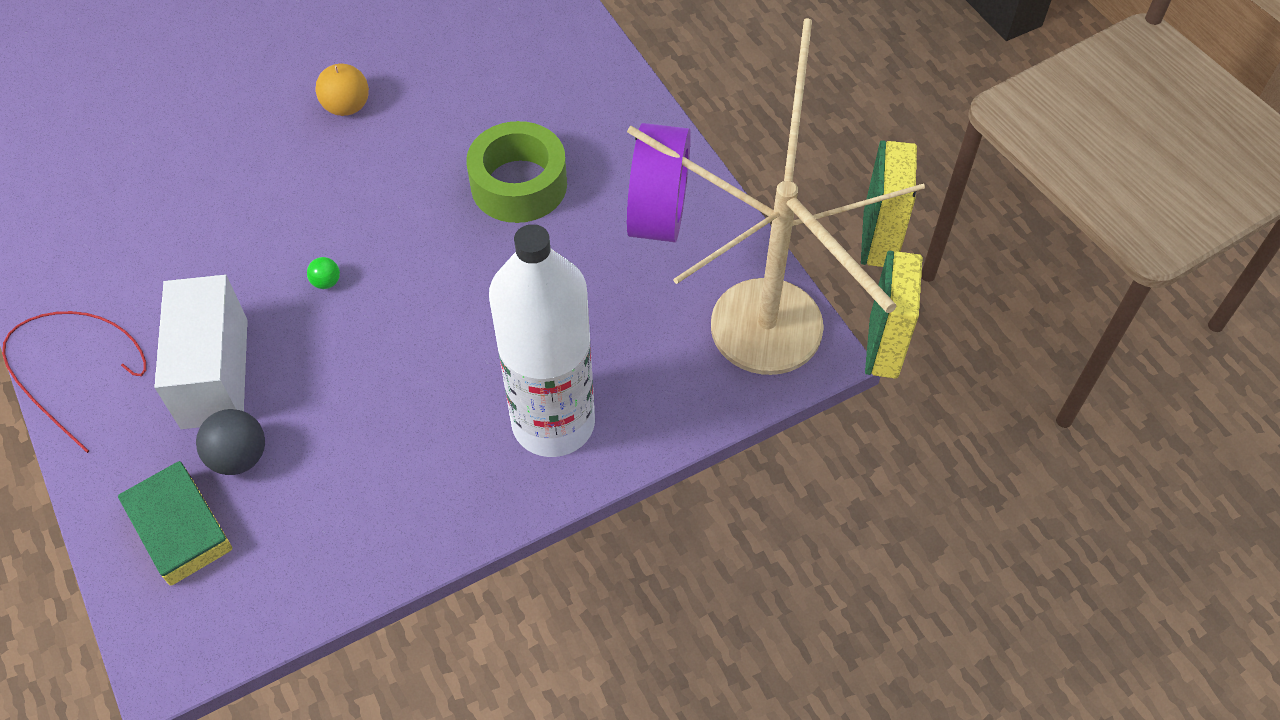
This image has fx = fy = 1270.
<question>Which one is farther, camera-wise: the ball located at (230, 442) or pixel (499, 181)? Answer in a sentence.</question>
<answer>Between pixel (499, 181) and the ball located at (230, 442), the one that lies farther from the camera is pixel (499, 181).</answer>
<question>Camera-to-bottle located at (544, 345) range? In feet, please. Answer in a sentence.</question>
<answer>The z-distance from the camera to the bottle located at (544, 345) is 3.7 feet.</answer>
<question>Depth estimate for pixel (966, 541), please. In feet, please. Tell me briefly.</question>
<answer>The distance between the lens and pixel (966, 541) is 7.0 feet.</answer>
